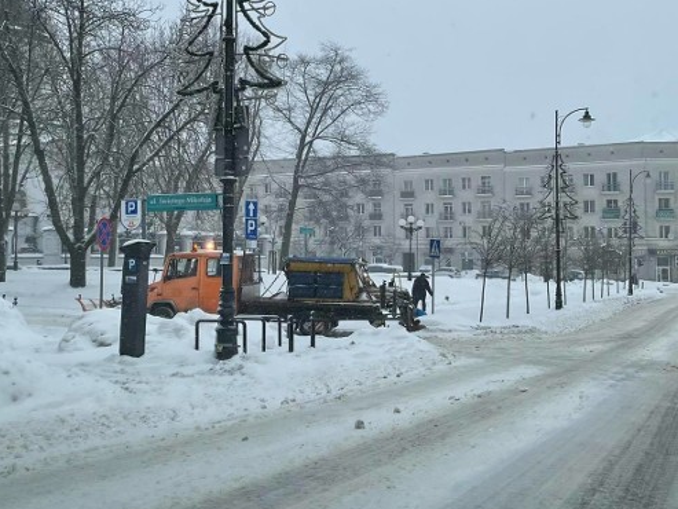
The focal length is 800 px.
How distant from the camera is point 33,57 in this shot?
99.7ft

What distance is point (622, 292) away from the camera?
61435 mm

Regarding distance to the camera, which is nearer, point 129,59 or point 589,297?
point 129,59

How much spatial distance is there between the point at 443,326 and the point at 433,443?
669 inches

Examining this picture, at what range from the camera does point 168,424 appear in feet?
28.1

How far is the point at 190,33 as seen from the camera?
29389 millimetres

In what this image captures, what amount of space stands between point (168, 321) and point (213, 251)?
6.58 m

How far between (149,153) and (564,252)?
27982mm

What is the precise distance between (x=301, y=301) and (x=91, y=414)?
10.8 metres

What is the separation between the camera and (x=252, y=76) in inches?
1464

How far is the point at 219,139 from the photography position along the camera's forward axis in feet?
42.0

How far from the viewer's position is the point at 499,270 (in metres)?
73.3

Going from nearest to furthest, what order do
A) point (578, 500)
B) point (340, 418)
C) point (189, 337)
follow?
point (578, 500)
point (340, 418)
point (189, 337)

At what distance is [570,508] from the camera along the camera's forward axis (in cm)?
577

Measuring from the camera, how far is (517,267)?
38.7 metres

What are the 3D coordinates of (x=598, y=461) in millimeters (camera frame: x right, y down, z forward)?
(2307, 1835, 7187)

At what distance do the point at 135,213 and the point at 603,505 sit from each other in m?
16.4

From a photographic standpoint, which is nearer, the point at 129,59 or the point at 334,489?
the point at 334,489

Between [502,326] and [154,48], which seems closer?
[502,326]

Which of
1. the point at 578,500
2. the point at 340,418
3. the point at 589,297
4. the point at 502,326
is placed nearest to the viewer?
the point at 578,500

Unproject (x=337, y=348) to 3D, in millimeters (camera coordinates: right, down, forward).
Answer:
(-24, 1652, 14171)

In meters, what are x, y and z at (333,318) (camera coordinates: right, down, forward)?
(-0.13, 1.53, 19.32)

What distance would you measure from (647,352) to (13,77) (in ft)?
76.8
